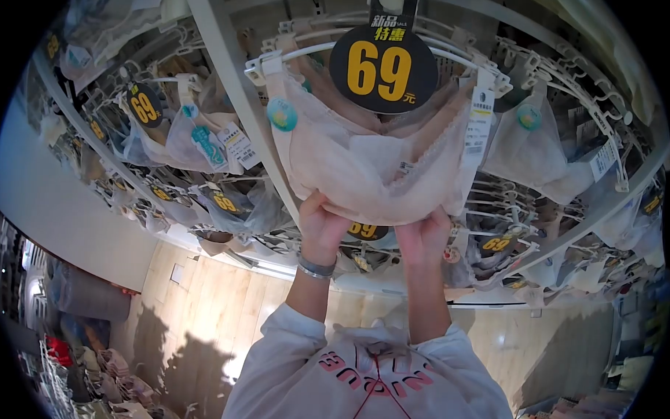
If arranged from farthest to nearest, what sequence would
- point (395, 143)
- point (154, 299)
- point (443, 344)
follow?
1. point (154, 299)
2. point (443, 344)
3. point (395, 143)

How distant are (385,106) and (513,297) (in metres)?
1.153

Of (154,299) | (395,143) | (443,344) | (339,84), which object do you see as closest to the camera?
(339,84)

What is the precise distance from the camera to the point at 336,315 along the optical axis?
4.886 ft

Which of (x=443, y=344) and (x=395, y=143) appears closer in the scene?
(x=395, y=143)

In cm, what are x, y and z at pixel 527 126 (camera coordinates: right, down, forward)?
(27.0, -12.3, 21.5)

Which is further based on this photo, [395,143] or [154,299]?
[154,299]

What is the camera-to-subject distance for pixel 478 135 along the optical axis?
0.633 feet

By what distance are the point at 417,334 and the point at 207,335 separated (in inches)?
67.42

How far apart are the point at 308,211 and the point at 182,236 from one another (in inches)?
74.33

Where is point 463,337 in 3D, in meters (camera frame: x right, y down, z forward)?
(0.241, 0.235, 0.321)

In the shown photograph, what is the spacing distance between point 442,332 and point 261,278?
1.562m

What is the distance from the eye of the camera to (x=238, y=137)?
346mm

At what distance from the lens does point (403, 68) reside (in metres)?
0.166

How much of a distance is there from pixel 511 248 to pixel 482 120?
0.446m

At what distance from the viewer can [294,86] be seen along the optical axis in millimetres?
190

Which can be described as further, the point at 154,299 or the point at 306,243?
the point at 154,299

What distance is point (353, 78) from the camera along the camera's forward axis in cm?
19.2

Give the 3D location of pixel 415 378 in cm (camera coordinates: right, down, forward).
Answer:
(11.4, 23.6, 23.5)

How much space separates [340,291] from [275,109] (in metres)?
1.395

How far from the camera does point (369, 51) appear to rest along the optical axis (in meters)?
0.162

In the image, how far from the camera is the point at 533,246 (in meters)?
0.379

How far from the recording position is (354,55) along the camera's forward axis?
16.8 centimetres
